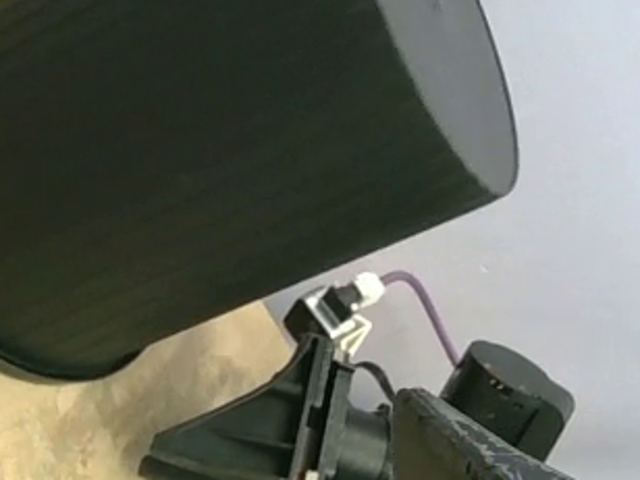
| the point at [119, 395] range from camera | 509 mm |
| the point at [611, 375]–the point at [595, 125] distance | 219 mm |
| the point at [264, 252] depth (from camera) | 367 mm |
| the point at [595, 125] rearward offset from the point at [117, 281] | 217 mm |
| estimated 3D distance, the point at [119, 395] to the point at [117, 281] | 153 mm |
